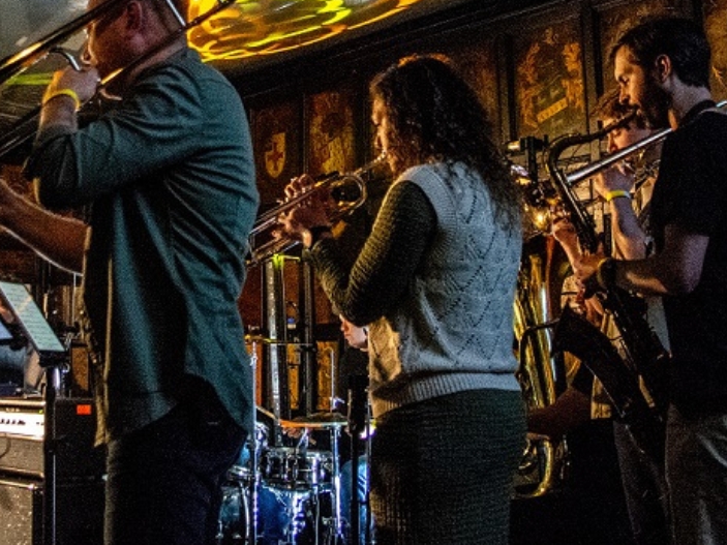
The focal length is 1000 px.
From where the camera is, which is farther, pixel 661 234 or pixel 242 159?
pixel 661 234

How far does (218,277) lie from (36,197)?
0.38 metres

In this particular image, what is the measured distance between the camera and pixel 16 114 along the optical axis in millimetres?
8995

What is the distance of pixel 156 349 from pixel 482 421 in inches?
32.9

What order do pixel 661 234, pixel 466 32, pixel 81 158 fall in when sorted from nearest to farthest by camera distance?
pixel 81 158
pixel 661 234
pixel 466 32

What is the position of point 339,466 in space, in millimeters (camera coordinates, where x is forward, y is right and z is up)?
(5917, -149, -1132)

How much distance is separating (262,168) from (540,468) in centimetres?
562

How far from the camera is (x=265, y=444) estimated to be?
6.40 metres

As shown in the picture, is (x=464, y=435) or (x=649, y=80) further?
(x=649, y=80)

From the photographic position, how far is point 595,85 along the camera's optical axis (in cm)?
704

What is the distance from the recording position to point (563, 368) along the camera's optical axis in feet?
16.8

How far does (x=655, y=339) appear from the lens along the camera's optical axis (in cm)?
306

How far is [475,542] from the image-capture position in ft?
7.45

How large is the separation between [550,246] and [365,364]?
156cm

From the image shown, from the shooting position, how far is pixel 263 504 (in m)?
6.46

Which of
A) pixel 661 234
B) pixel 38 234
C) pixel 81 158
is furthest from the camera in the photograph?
pixel 661 234

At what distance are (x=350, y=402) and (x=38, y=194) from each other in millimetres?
2092

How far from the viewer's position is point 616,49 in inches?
123

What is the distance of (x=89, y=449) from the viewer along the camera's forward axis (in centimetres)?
428

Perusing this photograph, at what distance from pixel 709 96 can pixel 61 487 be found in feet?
9.39

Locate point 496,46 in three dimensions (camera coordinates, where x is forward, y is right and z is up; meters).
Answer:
(7.59, 0.97, 1.67)

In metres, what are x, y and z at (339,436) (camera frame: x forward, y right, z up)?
(5.79, -0.15, -0.94)

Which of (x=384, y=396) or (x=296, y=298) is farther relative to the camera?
(x=296, y=298)
